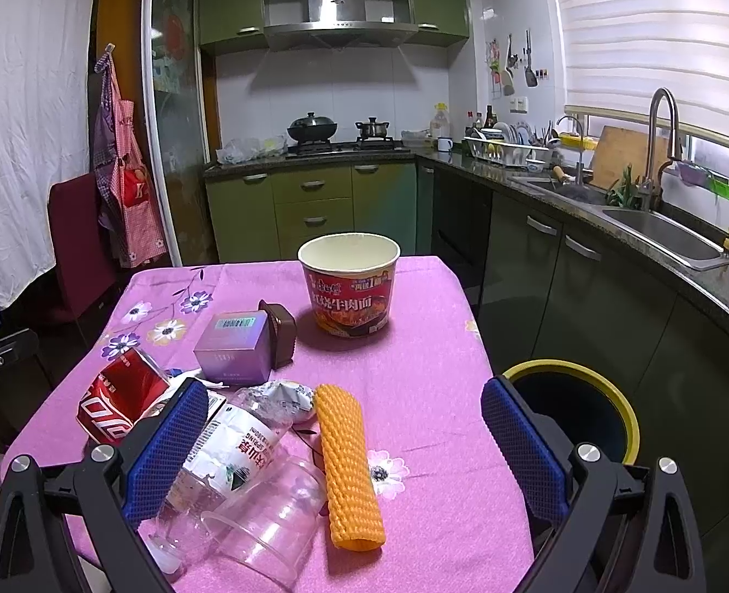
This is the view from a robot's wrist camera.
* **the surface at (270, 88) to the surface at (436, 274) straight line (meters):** 2.11
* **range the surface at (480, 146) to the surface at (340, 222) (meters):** 0.94
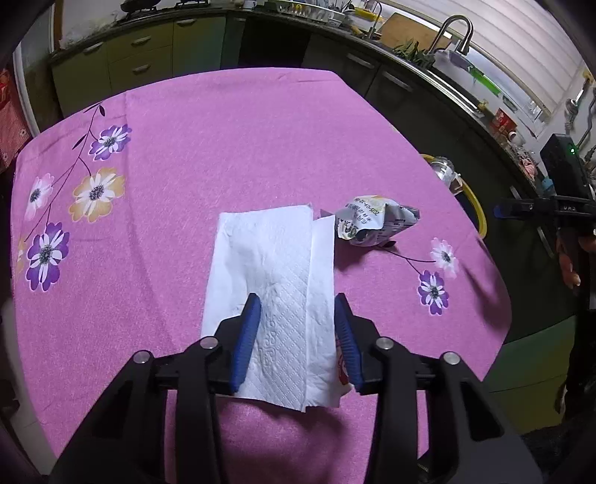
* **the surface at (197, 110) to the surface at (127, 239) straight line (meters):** 0.20
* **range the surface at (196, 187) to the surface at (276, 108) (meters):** 0.18
